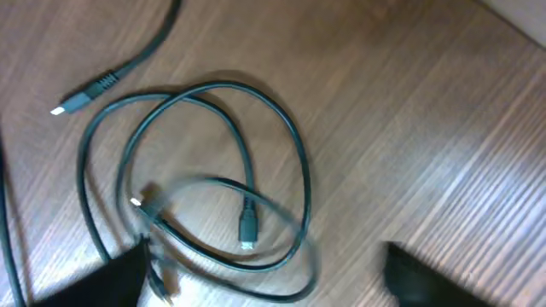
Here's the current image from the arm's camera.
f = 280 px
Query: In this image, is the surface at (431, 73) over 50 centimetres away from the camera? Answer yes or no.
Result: no
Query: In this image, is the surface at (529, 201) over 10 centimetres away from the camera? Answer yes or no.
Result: yes
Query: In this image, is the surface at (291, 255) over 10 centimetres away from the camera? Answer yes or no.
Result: yes
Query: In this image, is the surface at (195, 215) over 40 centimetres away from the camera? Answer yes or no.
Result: no
